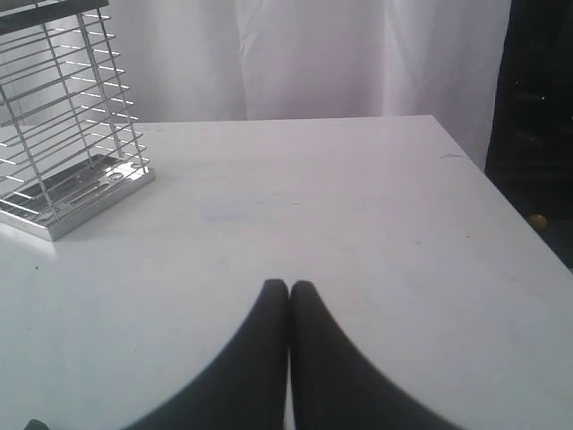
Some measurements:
Please determine how far apart the point at (211, 341) and the point at (241, 305) are. Measure in cm.
3.9 centimeters.
With the point at (241, 305) as zero, what's the depth of the point at (410, 47), in cm?
32.8 centimeters.
Which is nearer to us in this shot, the point at (450, 161) or the point at (235, 350)?
The point at (235, 350).
